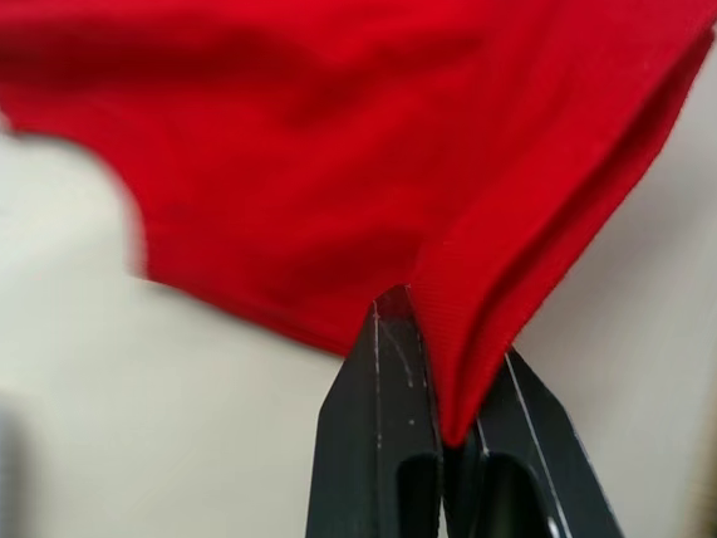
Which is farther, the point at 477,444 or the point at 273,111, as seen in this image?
the point at 273,111

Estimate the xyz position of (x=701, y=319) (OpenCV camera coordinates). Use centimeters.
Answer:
(9.5, 1.4, 13.5)

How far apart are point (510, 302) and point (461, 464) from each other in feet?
0.070

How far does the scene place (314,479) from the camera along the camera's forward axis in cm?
5.8

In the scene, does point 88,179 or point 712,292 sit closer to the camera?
point 712,292

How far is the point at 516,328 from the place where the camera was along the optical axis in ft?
0.207

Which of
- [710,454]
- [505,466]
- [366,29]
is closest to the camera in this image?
[505,466]

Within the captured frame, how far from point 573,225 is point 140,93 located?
0.641 feet

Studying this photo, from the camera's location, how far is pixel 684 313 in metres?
0.137

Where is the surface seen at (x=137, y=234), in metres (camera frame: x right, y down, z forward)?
(-0.082, -0.013, 0.183)

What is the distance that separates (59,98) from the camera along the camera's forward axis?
0.213m

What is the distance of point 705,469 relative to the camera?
0.408 feet

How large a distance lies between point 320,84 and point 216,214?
0.060 m

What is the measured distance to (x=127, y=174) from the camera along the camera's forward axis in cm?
19.2

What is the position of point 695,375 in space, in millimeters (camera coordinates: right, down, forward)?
(90, 29, 131)

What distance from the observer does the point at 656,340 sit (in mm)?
136

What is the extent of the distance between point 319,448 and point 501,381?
0.081 feet

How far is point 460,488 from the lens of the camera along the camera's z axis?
0.063m

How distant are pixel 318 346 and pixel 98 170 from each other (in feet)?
0.419

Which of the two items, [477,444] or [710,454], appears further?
[710,454]

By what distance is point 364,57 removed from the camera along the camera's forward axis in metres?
0.173

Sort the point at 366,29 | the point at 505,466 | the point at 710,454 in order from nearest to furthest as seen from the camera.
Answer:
the point at 505,466 < the point at 710,454 < the point at 366,29

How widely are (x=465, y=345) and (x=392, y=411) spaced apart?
0.013 meters
